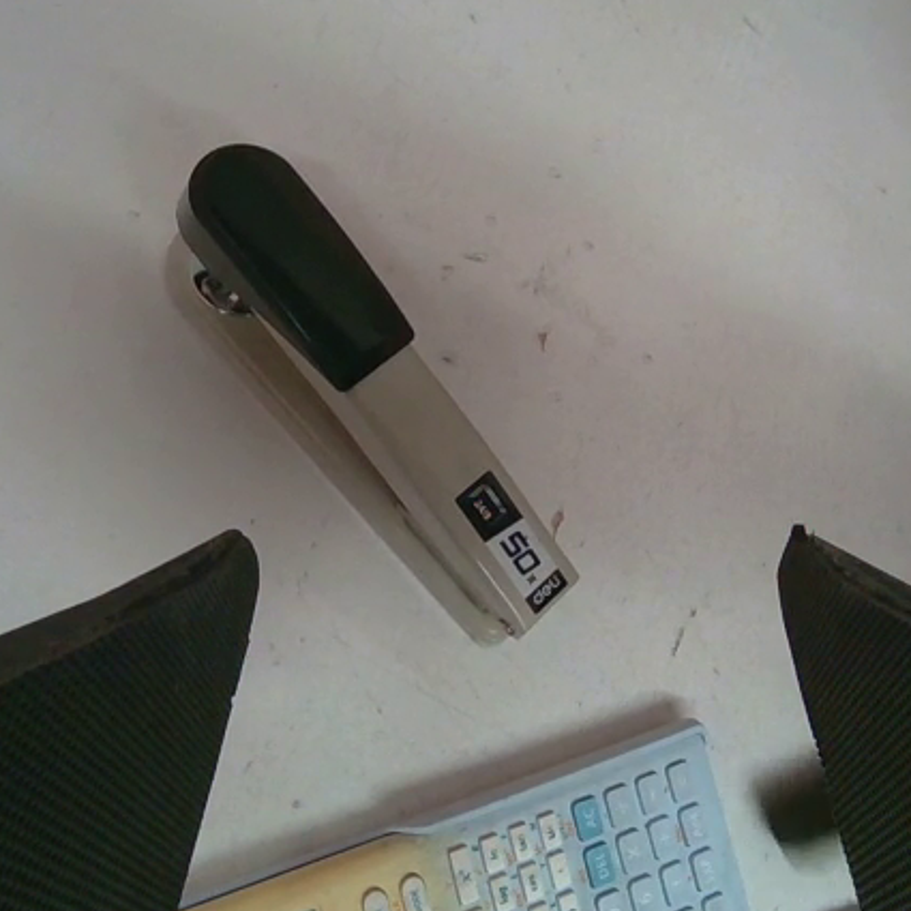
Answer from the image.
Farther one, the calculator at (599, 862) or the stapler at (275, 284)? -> the calculator
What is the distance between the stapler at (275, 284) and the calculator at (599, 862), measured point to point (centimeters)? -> 17.8 centimeters
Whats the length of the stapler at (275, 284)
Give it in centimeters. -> 14.0 centimeters
